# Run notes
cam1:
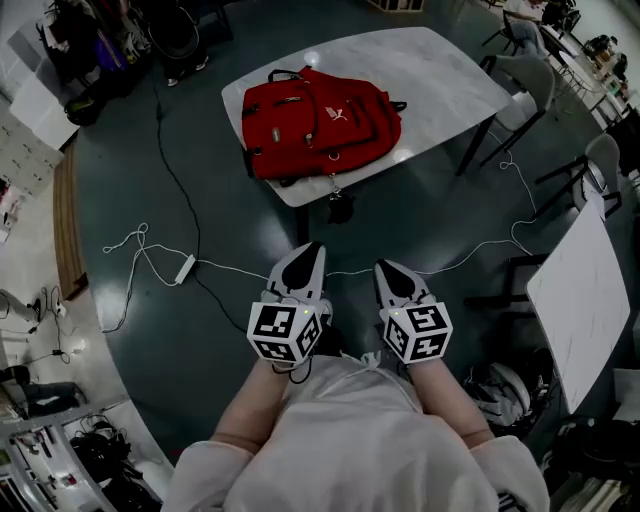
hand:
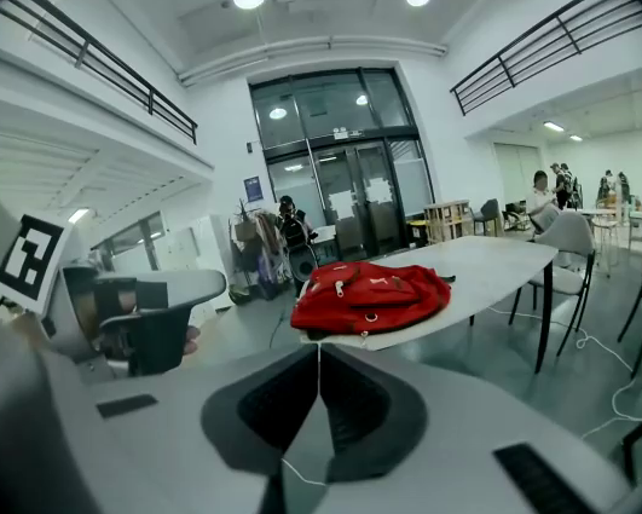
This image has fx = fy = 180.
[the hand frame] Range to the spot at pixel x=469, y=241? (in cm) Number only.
95

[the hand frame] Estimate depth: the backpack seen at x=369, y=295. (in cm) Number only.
50

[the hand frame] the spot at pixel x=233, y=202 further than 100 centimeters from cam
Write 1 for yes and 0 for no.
1

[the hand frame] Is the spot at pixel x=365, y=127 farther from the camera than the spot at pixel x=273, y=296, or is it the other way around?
spot at pixel x=365, y=127

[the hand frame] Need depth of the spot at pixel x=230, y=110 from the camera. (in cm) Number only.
288

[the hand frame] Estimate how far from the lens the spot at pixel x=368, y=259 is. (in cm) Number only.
396

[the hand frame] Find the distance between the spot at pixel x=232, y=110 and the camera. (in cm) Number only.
288

